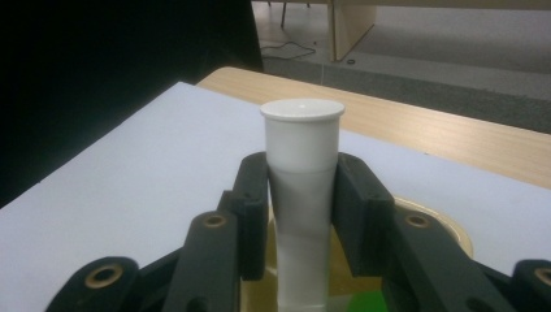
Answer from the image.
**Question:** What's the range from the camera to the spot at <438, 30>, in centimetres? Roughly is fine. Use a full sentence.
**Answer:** The spot at <438, 30> has a depth from the camera of 186 cm.

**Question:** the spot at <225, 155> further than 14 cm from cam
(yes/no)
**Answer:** Yes

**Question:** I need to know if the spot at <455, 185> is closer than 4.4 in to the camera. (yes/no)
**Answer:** No

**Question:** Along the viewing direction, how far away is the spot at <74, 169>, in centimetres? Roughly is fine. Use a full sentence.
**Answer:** In this image, the depth of the spot at <74, 169> is roughly 37 cm.

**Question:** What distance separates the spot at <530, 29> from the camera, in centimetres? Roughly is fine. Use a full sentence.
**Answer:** The distance from the camera to the spot at <530, 29> is 168 cm.

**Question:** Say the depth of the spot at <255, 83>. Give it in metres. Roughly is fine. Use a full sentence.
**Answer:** The spot at <255, 83> appears at a camera distance of 0.47 m.

